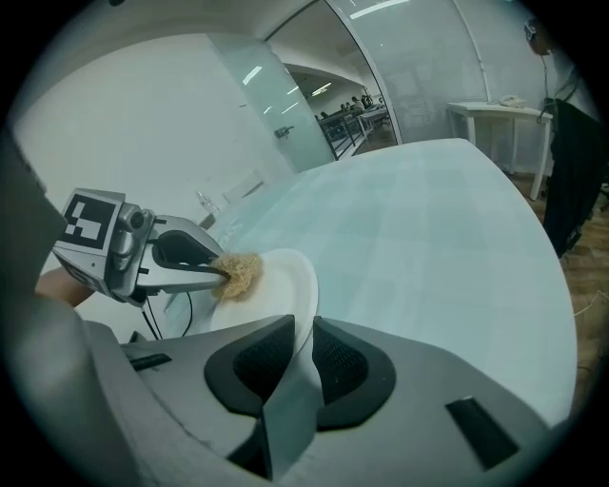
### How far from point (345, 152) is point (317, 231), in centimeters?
334.8 centimeters.

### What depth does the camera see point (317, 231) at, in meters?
0.192 meters.

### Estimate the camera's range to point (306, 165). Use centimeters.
141.6 centimeters.

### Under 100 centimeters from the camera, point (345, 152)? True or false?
False.

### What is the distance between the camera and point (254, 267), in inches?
6.2 inches.

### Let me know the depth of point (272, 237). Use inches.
9.7 inches.

